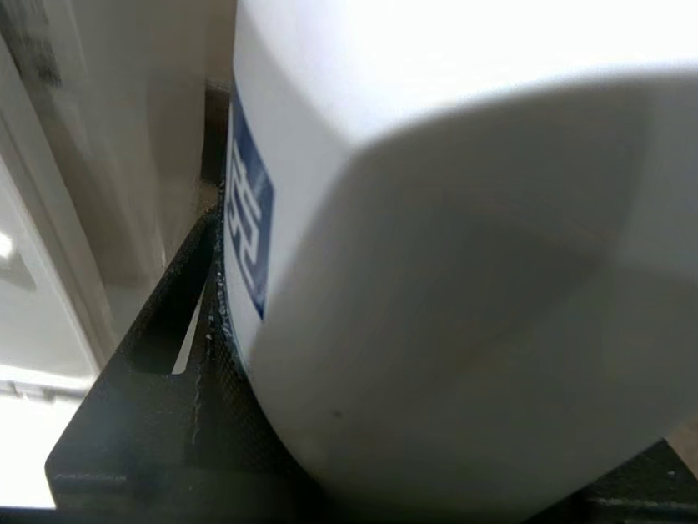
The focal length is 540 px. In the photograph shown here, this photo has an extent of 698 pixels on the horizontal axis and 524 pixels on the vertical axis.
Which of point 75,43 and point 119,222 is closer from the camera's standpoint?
point 75,43

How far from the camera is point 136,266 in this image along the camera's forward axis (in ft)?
0.93

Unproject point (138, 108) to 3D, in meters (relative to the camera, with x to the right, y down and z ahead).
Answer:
(-0.091, -0.067, 0.222)

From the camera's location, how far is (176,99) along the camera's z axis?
9.68 inches

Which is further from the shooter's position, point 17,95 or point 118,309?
point 118,309

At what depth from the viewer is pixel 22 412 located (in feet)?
1.16

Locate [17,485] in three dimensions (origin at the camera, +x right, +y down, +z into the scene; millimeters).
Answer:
(-219, 147, 334)

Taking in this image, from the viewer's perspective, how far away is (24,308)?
10.19 inches

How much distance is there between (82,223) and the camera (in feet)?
0.74

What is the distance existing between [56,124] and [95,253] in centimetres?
7.4

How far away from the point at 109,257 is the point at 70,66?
0.345ft

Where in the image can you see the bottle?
(512,239)

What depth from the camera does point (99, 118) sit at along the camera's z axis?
0.20 m

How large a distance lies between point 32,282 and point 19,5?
13.4cm

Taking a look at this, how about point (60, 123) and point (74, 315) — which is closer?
point (60, 123)

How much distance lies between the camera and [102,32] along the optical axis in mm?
185

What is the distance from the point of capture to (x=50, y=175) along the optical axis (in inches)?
7.82

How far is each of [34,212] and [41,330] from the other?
0.10 m
